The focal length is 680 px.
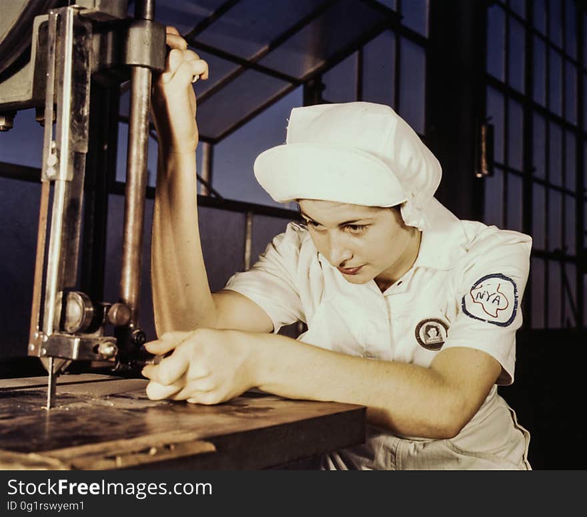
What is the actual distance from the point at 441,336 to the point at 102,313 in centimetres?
72

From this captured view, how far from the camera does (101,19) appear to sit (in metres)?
0.90

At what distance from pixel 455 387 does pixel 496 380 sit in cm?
19

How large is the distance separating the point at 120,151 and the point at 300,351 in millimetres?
1477

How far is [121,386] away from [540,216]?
17.9 ft

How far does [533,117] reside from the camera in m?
5.93

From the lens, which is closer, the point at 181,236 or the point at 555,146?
the point at 181,236

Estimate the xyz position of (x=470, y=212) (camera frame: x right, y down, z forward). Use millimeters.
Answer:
(1106, -290, 4250)

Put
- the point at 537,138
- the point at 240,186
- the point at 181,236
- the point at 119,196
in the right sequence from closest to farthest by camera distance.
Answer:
the point at 181,236
the point at 119,196
the point at 240,186
the point at 537,138

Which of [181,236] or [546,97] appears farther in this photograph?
[546,97]

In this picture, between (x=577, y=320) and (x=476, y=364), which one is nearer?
(x=476, y=364)

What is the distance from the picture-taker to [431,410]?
39.4 inches

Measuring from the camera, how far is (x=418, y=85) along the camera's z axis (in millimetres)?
4461

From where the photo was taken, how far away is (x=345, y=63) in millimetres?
3609

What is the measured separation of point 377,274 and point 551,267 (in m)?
5.15

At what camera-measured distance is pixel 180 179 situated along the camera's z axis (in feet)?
4.17

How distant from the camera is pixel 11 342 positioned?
1.98 meters

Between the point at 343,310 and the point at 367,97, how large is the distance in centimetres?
261

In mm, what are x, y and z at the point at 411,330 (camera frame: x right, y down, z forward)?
(238, 144, 1368)

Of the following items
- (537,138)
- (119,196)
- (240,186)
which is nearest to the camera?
(119,196)

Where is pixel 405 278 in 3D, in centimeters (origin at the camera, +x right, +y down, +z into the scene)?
(23, 4, 138)

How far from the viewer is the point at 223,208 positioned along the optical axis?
2.70 meters

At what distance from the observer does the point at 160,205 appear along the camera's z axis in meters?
1.29
